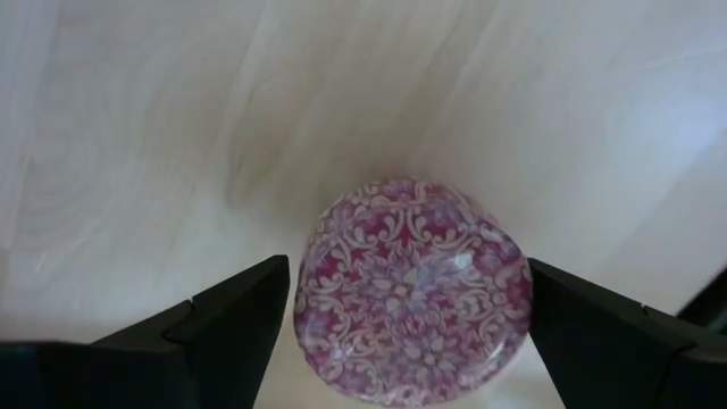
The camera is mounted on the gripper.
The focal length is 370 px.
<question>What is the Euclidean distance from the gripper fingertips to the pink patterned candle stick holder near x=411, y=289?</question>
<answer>0.023 m</answer>
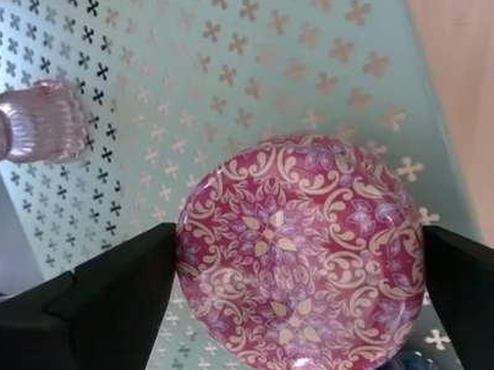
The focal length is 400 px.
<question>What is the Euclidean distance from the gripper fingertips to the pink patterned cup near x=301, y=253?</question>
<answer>0.012 m</answer>
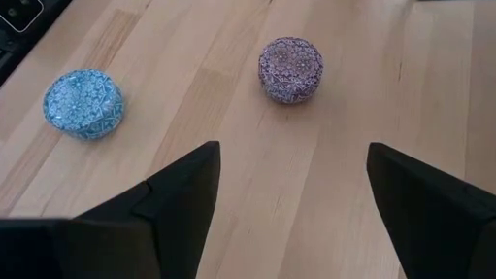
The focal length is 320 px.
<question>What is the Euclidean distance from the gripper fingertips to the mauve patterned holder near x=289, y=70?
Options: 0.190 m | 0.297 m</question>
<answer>0.190 m</answer>
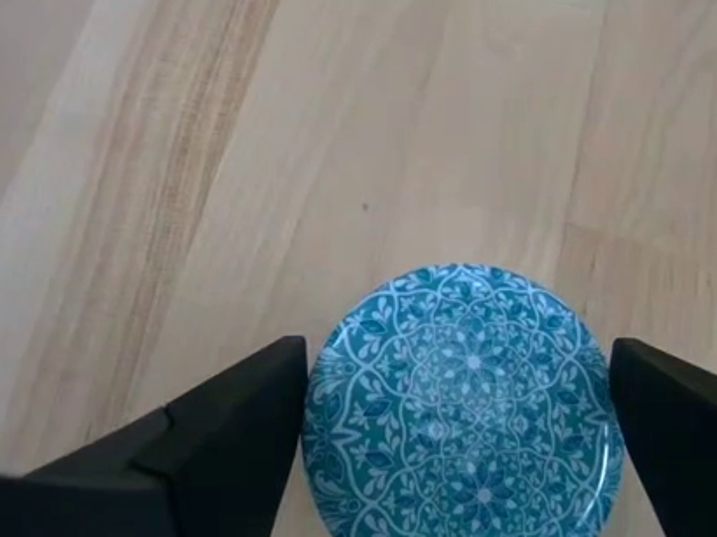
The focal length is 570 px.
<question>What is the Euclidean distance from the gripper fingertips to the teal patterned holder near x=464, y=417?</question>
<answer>0.013 m</answer>
